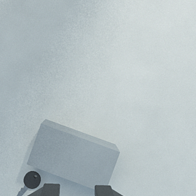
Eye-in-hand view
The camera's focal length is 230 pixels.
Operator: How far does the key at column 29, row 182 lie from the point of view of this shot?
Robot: 277 millimetres
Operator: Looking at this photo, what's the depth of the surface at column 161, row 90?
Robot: 287 millimetres
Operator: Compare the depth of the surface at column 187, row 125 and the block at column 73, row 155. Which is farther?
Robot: the surface at column 187, row 125
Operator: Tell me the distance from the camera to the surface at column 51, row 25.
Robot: 272 millimetres
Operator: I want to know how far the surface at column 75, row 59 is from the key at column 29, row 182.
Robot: 161 millimetres
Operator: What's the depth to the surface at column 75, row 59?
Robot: 276 millimetres
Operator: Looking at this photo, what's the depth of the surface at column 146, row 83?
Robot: 285 millimetres
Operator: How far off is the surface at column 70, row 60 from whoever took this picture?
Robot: 276 millimetres
